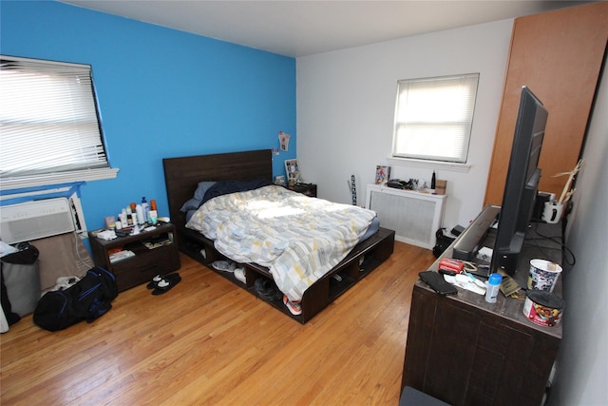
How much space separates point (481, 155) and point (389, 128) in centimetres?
109

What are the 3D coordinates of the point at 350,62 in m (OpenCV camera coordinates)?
(0.62, -1.90, 3.80)

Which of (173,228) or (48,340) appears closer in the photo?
(48,340)

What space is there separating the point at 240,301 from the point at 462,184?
2716 mm

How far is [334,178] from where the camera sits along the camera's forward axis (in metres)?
4.38

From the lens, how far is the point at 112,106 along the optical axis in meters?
2.70

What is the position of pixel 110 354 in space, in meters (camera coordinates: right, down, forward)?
(-1.30, 1.02, 1.90)

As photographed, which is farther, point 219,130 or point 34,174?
point 219,130

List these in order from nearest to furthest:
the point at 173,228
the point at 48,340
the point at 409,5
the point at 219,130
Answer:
the point at 48,340 → the point at 409,5 → the point at 173,228 → the point at 219,130

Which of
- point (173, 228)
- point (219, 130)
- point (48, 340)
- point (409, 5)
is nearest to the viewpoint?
point (48, 340)

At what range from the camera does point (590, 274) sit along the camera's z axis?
47.3 inches

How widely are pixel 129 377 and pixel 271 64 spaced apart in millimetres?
3850

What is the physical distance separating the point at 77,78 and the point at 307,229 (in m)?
2.46

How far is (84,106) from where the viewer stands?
2586 mm

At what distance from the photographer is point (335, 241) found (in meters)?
2.41

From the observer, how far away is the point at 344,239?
2.49 metres

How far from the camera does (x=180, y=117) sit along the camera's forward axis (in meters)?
3.22

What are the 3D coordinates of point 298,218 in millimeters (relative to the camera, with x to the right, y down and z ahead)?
(-54, 157, 2908)

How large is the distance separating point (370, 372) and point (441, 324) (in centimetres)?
77

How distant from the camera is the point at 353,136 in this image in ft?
13.1

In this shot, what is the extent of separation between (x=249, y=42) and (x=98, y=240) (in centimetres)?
276

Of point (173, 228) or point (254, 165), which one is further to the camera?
point (254, 165)

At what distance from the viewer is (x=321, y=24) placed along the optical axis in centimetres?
284
